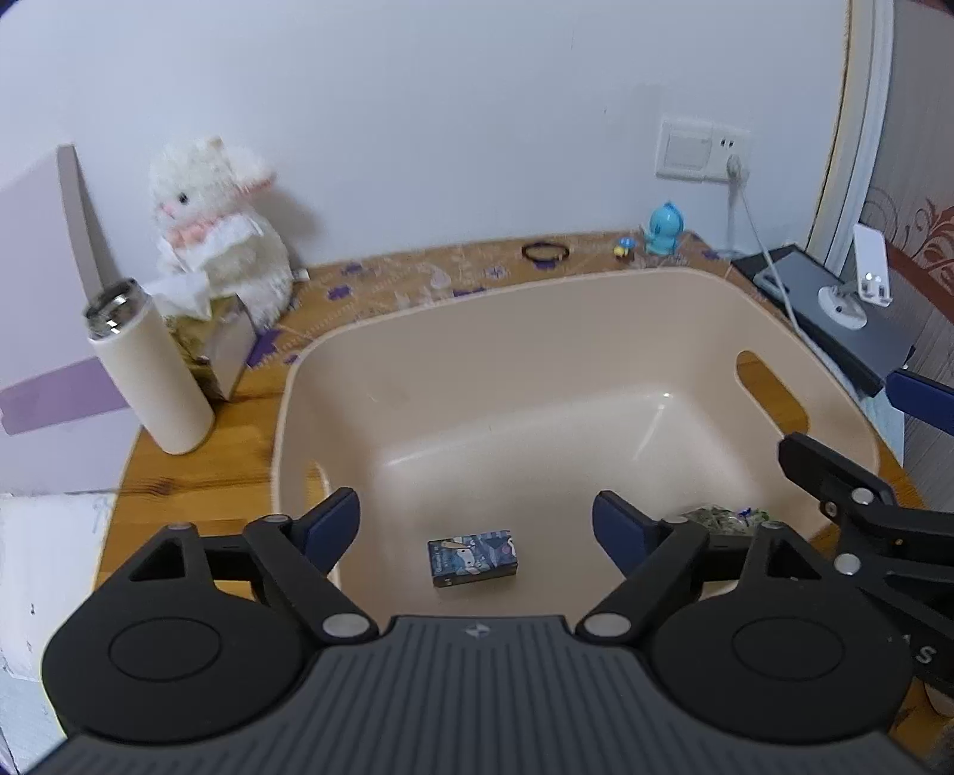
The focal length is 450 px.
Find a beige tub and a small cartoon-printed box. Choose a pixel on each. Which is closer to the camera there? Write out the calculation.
Beige tub: pixel (495, 410), depth ≈ 32.2 cm
Small cartoon-printed box: pixel (485, 555), depth ≈ 23.9 cm
Depths: 23.9 < 32.2
Closer: small cartoon-printed box
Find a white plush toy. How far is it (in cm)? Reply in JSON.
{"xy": [203, 186], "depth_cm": 34.8}
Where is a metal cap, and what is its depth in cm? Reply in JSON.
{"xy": [114, 307], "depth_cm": 24.1}
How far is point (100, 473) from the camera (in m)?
0.524
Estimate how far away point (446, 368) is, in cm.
28.6
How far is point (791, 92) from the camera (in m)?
0.440
